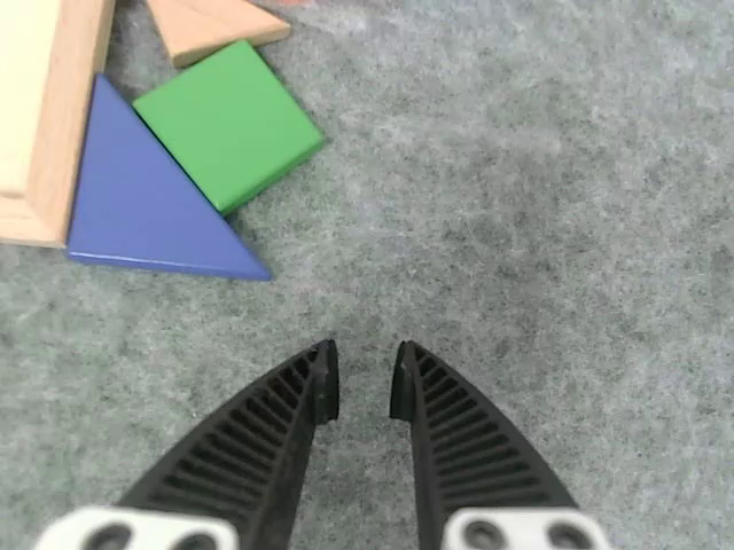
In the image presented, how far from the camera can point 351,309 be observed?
0.148 metres

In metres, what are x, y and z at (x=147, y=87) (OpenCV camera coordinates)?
(-0.063, -0.052, 0.142)

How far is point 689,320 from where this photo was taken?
17.4 cm

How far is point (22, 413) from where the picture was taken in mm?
126

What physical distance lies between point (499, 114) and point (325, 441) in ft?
0.373

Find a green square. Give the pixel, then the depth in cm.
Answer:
[226, 119], 13.7 cm

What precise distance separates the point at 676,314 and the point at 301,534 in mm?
137

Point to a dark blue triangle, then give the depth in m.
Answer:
[138, 201], 0.128 m

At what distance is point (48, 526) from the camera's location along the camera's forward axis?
4.91 inches

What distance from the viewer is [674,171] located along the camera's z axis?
18.0 centimetres

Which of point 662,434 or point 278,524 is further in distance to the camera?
point 662,434

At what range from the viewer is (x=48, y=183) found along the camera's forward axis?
122mm

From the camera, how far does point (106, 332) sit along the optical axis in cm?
13.3

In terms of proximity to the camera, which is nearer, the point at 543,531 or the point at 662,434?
the point at 543,531

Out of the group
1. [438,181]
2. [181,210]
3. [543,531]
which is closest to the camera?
[543,531]

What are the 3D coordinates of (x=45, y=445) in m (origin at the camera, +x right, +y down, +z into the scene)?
(-0.081, 0.042, 0.127)

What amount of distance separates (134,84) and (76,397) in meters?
0.084

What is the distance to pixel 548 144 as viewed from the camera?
0.169 m
